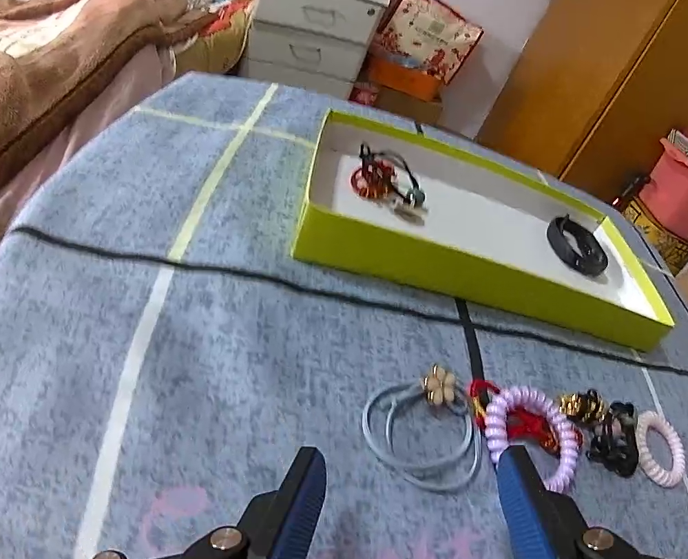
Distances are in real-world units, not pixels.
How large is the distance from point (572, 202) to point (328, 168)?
0.742 feet

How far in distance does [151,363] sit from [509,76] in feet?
6.128

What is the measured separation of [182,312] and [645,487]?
0.256 m

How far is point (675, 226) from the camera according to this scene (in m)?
0.898

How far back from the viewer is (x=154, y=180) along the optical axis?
0.784ft

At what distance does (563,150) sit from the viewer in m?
1.064

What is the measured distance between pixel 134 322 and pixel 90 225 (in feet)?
0.245

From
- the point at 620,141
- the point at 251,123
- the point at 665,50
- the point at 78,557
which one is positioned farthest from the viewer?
the point at 620,141

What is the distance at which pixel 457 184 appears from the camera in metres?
0.344

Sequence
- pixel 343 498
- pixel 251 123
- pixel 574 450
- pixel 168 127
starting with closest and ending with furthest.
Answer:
1. pixel 343 498
2. pixel 574 450
3. pixel 168 127
4. pixel 251 123

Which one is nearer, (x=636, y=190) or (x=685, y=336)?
(x=685, y=336)

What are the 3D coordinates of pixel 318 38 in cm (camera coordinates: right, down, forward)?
(-10.6, -76.2, 118.4)

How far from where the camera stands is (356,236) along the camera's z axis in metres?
0.209

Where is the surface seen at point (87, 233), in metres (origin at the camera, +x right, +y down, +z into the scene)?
(-0.134, -0.029, 0.191)

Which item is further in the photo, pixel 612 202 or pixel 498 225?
pixel 612 202

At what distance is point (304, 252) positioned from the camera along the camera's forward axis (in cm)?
21.8

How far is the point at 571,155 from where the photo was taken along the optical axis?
103.7cm

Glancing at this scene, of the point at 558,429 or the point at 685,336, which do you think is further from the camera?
the point at 685,336

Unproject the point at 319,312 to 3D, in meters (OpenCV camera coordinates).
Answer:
(-0.011, 0.015, 0.198)

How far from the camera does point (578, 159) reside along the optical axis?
3.361ft

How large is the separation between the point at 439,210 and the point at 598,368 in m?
0.158

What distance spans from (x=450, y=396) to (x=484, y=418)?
0.059 feet

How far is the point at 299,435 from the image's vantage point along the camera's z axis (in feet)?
0.494
